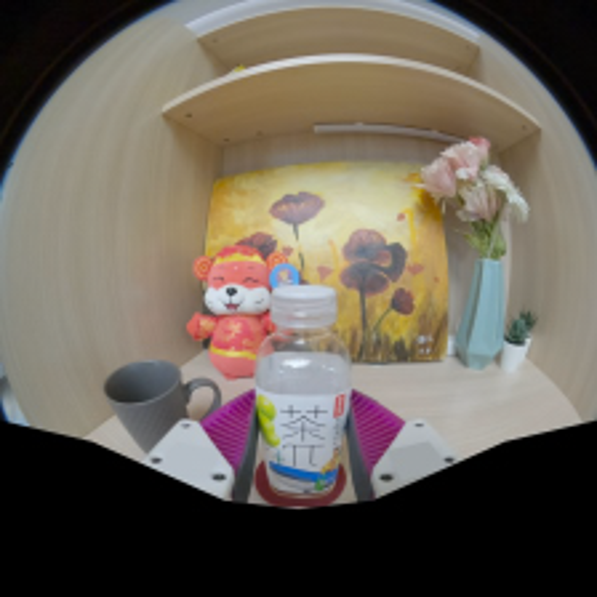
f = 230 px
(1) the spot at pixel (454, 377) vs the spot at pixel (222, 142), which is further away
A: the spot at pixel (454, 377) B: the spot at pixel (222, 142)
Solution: B
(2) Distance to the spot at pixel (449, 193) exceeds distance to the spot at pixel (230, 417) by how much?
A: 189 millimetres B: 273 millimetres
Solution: A
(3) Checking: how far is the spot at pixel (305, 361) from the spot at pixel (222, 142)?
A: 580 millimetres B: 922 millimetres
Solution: A
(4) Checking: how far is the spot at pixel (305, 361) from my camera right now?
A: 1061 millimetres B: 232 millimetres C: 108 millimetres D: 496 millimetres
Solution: C
